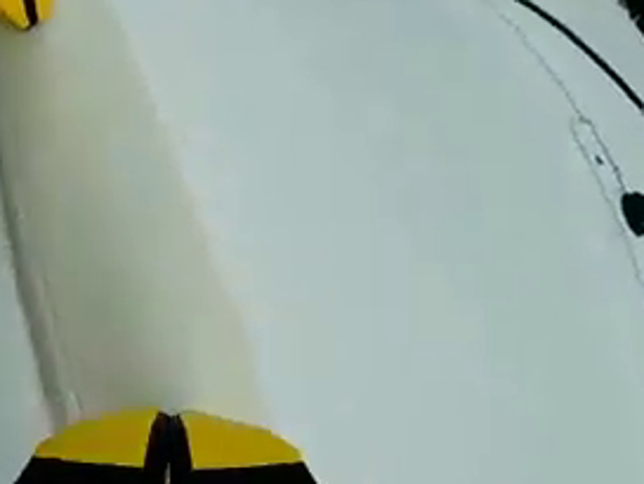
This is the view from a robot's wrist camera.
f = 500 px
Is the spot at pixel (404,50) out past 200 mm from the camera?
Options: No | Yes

Yes

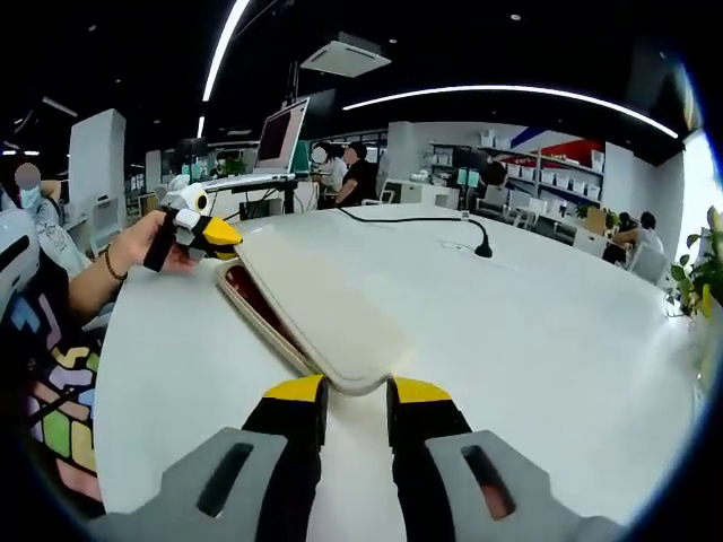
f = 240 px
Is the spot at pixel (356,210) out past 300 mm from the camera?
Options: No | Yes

Yes

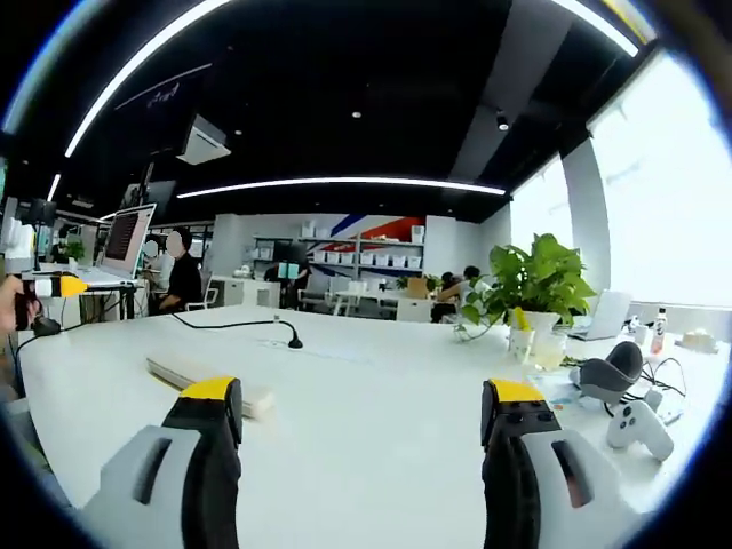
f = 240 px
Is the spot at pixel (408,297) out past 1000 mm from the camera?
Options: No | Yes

Yes

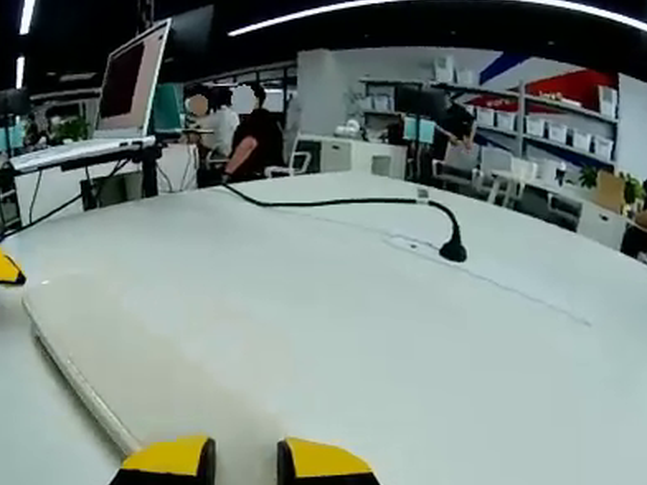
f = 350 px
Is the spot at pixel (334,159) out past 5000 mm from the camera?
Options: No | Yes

No

